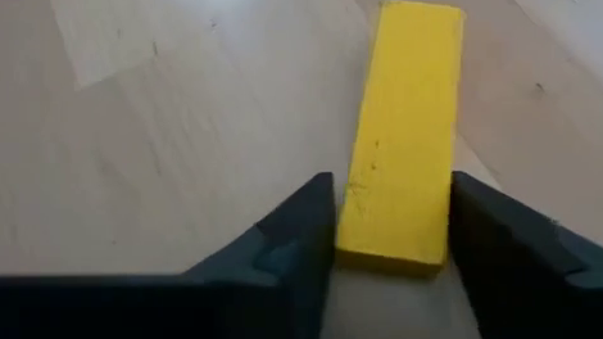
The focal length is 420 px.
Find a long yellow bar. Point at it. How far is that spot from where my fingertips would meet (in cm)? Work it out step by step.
Where the fingertips would meet: pixel (386, 199), depth ≈ 10.9 cm
Long yellow bar: pixel (406, 116), depth ≈ 10.4 cm
Forward = object depth − fingertip depth = 10.4 − 10.9 = -0.5 cm
Right of the fingertips ≈ 0.4 cm
Down from the fingertips ≈ -2.1 cm
Total distance = √(forward² + right² + down²) = √((-0.5)² + 0.4² + (-2.1)²) = 2.2 cm
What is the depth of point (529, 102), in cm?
12.5
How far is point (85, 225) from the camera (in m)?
0.109
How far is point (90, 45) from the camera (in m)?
0.139
